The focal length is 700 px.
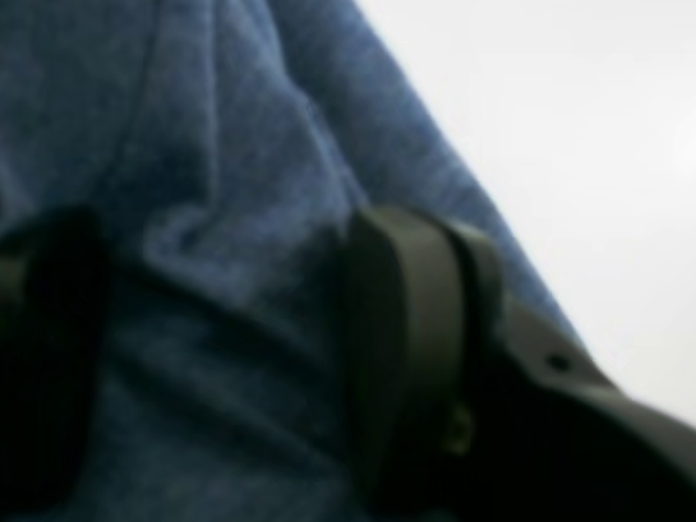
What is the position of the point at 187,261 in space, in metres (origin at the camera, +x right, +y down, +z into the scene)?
(-0.024, 0.000, 0.101)

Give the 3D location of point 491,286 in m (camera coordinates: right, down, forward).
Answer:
(0.017, 0.003, 0.089)

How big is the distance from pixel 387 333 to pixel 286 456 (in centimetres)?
2.5

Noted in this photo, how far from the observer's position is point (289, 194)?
0.352 ft

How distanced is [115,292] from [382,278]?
41 mm

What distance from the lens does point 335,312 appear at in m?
0.105

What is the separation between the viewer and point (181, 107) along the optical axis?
10.1 centimetres

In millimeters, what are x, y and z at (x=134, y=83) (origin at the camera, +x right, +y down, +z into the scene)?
(-32, -26, 100)

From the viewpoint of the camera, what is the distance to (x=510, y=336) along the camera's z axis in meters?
0.090

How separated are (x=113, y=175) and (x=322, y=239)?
3.3cm

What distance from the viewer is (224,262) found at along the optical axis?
10.3 centimetres

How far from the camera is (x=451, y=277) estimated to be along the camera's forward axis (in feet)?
0.288

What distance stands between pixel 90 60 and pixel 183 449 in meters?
0.060

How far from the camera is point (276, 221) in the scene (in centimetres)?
10.6

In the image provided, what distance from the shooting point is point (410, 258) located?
0.088 meters

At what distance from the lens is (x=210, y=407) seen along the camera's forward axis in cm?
9.9
